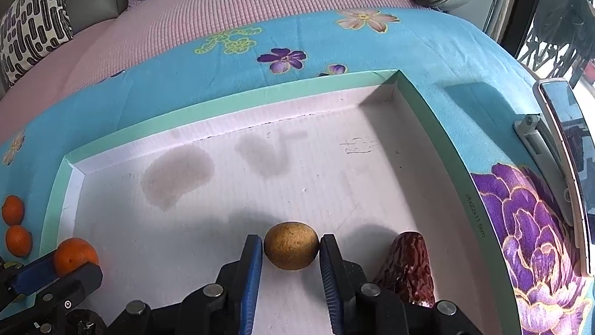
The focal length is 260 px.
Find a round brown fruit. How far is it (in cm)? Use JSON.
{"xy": [290, 242], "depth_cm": 11.3}
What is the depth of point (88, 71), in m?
0.330
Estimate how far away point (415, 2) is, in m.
0.333
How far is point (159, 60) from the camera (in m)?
0.268
